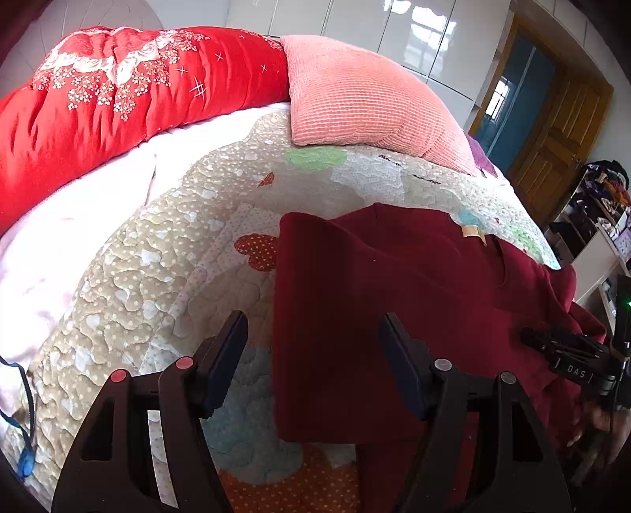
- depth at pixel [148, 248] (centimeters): 16.8
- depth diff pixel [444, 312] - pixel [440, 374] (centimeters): 10.6
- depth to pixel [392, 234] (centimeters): 22.3
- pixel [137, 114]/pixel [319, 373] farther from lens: pixel [137, 114]
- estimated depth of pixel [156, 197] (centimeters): 21.2
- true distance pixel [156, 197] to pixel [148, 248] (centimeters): 7.7
